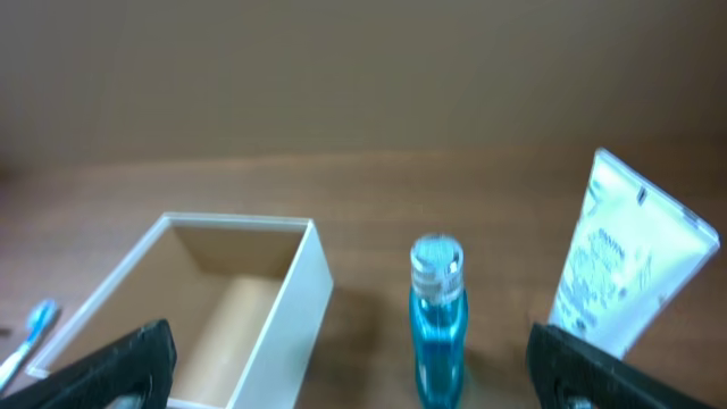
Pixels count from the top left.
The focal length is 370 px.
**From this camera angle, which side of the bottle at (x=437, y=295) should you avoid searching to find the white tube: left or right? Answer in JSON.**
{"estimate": "left"}

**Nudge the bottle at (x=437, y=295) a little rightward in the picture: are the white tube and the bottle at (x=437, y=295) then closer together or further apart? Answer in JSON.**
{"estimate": "closer together"}

